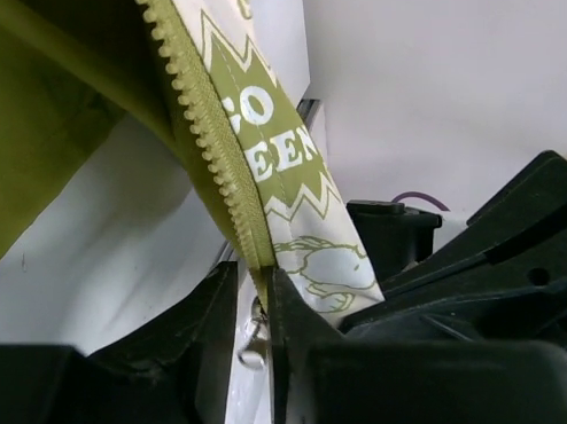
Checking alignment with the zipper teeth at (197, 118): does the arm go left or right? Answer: left
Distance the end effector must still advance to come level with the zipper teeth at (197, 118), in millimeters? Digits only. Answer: 12
